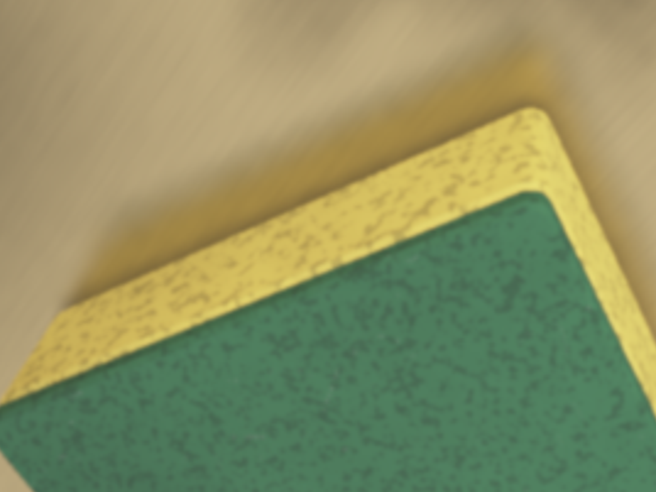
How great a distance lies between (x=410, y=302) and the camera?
0.597ft

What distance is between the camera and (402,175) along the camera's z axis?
0.678ft

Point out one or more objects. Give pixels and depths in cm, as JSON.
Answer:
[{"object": "sponge", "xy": [361, 410], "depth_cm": 19.4}]

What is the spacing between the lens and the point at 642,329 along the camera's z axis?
0.702 ft

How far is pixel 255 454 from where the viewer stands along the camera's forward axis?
203 millimetres

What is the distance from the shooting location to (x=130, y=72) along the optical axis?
214 millimetres

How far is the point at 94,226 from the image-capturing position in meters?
0.23

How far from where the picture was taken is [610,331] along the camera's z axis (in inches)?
7.09

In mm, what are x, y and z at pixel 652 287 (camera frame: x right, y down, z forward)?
(64, 8, 219)

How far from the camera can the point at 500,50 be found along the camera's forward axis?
0.659 feet
